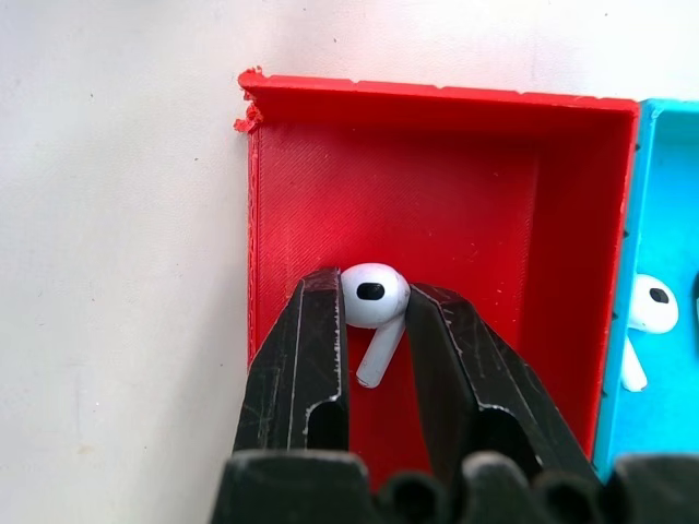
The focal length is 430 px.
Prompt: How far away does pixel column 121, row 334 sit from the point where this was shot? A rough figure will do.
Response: 5 inches

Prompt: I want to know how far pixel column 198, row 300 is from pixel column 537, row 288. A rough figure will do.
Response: 4 inches

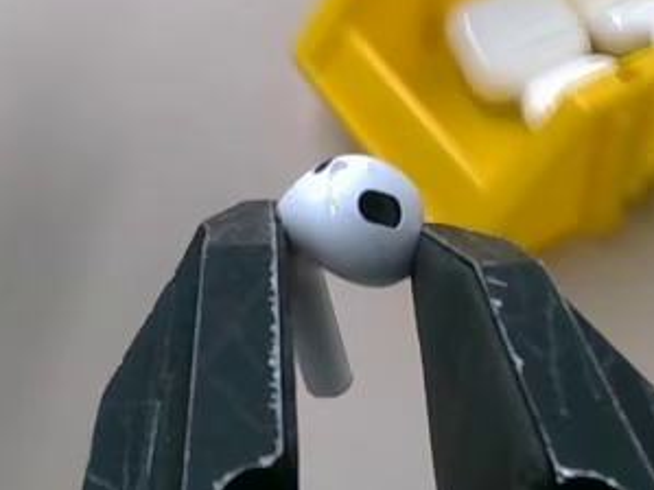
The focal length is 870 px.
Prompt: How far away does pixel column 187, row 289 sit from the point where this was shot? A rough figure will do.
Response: 3 inches

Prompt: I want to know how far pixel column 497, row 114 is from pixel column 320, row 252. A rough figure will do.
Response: 9 inches

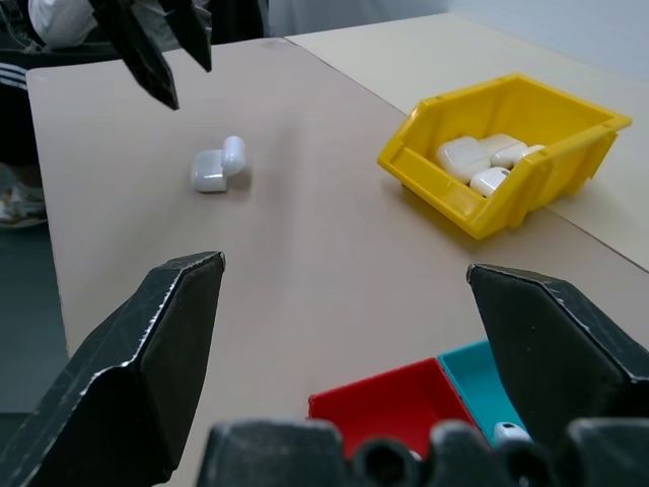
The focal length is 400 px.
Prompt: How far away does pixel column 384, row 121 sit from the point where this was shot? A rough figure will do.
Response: 18 inches

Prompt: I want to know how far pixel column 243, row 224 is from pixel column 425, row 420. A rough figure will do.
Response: 8 inches

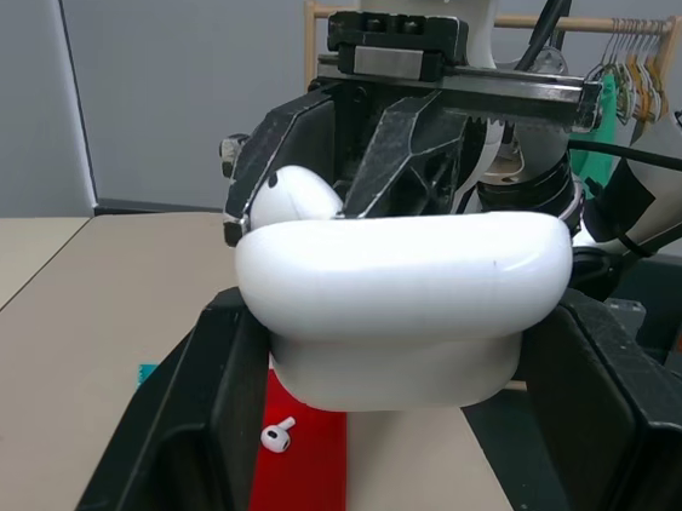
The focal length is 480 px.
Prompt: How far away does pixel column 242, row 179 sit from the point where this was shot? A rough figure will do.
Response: 4 inches

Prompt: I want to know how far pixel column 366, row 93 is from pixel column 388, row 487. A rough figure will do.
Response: 9 inches

